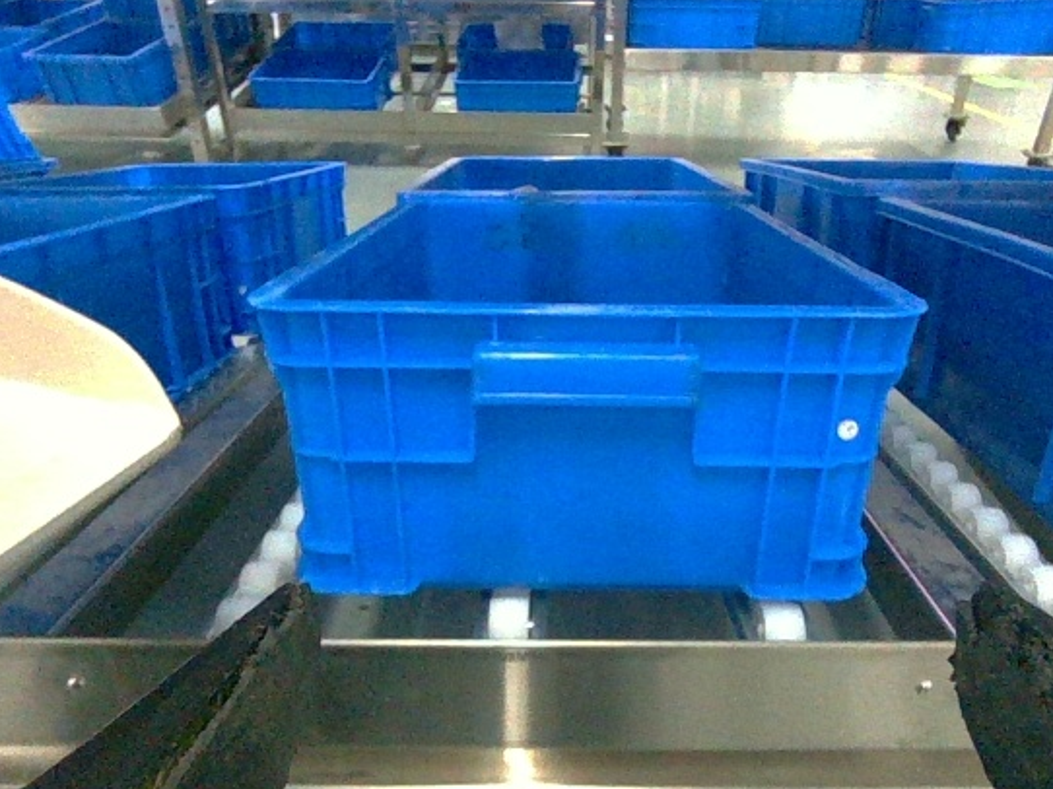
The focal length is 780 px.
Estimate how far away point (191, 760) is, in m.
0.070
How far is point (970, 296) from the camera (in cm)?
60.7
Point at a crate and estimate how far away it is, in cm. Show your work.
Pixel: (572, 391)
Endpoints: (283, 389), (885, 399)
Span in the image = sqrt((885 - 283)^2 + (399 - 389)^2) = 602 px
Real span: about 29.4 cm
Depth = focal length * real span / span in the image = 780 * 29.4 / 602 = 38.1 cm
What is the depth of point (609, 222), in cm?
75.4
